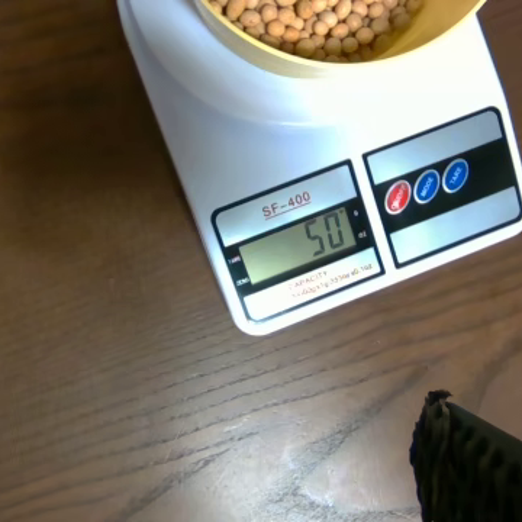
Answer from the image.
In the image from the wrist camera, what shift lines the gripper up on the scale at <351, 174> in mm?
right 68, then up 15
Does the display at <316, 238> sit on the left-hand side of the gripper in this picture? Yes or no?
no
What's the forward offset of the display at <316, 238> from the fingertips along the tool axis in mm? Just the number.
125
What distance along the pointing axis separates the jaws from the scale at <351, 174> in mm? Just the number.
135
